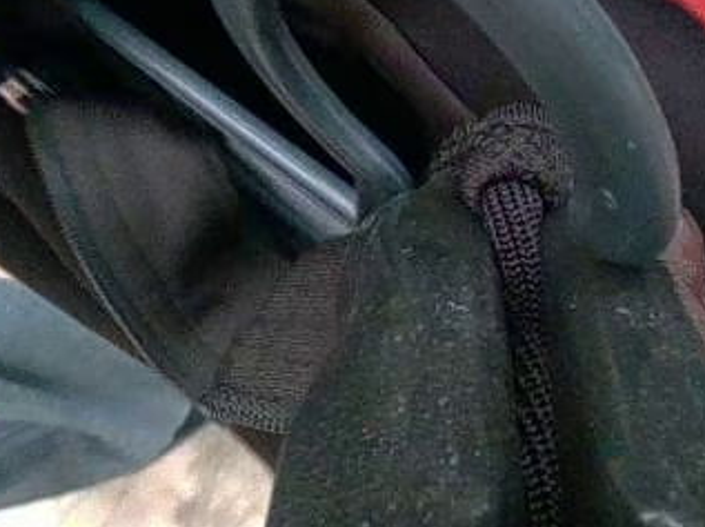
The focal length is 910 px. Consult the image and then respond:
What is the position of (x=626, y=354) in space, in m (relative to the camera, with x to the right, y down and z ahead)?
(0.018, 0.006, 0.058)

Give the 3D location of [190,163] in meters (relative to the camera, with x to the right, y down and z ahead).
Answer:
(-0.022, -0.014, 0.121)

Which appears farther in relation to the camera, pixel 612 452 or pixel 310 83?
pixel 310 83

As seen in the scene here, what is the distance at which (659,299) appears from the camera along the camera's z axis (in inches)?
2.39

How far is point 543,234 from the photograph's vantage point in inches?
2.81

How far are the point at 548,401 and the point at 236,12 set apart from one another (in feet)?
0.155

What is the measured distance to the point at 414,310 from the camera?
0.061 meters

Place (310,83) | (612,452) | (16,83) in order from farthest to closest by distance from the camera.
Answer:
(16,83) → (310,83) → (612,452)

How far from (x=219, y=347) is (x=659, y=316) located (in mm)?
75

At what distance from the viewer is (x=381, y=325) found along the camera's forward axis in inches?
2.41

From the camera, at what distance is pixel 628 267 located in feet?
0.211

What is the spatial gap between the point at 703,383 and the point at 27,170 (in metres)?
0.106

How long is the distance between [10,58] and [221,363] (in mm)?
48

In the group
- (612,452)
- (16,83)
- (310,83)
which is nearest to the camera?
(612,452)

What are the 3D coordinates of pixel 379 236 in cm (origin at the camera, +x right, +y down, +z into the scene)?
(0.2, -0.2, 7.1)

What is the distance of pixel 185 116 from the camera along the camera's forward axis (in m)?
0.120

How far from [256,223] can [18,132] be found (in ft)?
0.116

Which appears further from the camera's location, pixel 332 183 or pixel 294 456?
pixel 332 183

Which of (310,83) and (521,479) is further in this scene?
(310,83)

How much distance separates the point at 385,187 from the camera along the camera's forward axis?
0.318 ft

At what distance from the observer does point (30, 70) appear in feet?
0.388

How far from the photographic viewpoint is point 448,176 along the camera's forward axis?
7.8cm

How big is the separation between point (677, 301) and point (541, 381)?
0.011 metres
